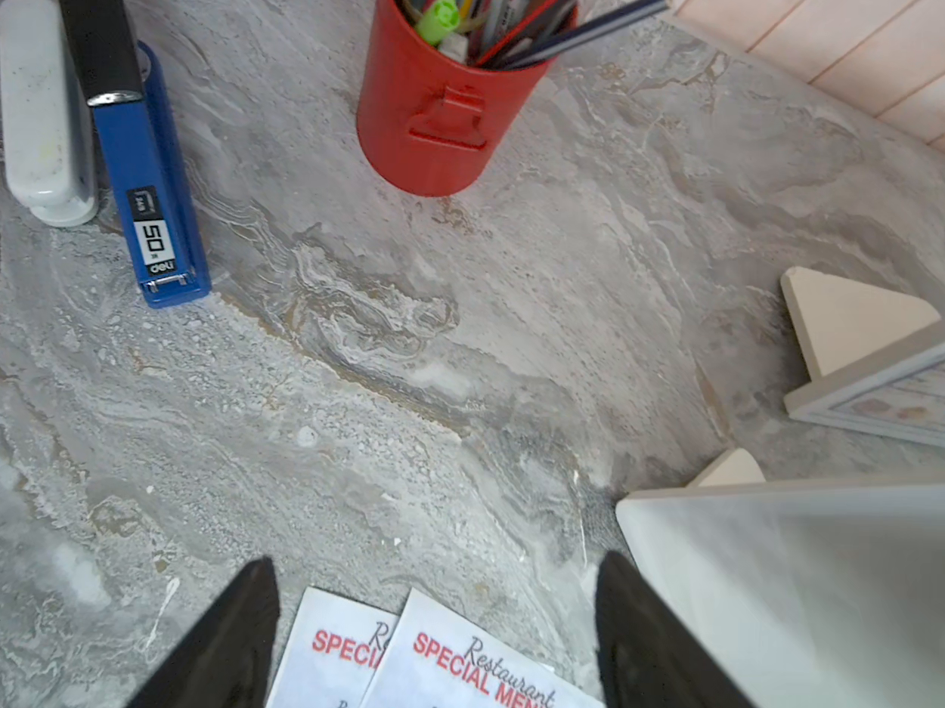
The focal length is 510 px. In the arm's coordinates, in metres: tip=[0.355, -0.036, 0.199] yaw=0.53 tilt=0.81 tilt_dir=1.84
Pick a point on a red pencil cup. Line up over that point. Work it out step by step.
Red pencil cup: pixel (444, 115)
Where the gripper would land: (344, 504)
Gap right in the image ≈ 0.031 m
Gap up in the image ≈ 0.166 m
Image right, in the arm's axes = (cos(yaw), sin(yaw)) = (cos(0.53), sin(0.53)) = (0.863, 0.506)
Image up, in the arm's axes = (-sin(yaw), cos(yaw)) = (-0.506, 0.863)
Move = gap right × image right + gap up × image up = 0.031 × (0.863, 0.506) + 0.166 × (-0.506, 0.863) = (-0.057, 0.159) m
Goal = tip + move = (0.355, -0.036) + (-0.057, 0.159) = (0.298, 0.123) m
Length of the move = √((-0.057)² + 0.159²) = 0.169 m
Lined up already (within 0.02 m)? 0.169 ≥ 0.02, so no
